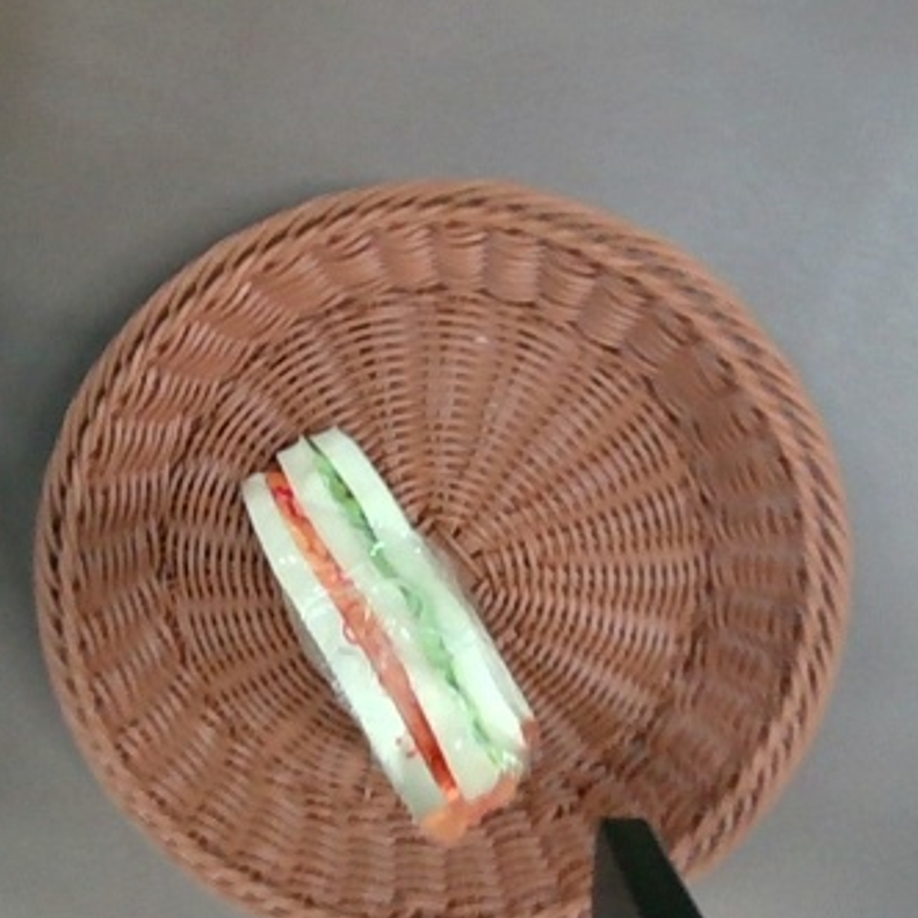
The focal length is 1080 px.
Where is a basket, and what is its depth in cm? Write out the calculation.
Position in the image: (692, 391)
Edge pixels: (37, 569), (847, 569)
Apparent span = 847 − 37 = 810 px
Real span ≈ 29.1 cm
Distance = focal length × real span / apparent span = 1080 × 29.1 / 810 = 38.8 cm
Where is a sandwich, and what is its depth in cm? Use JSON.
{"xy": [388, 629], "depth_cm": 35.6}
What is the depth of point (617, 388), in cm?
41.1
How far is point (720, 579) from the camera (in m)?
0.42
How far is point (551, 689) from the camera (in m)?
0.44
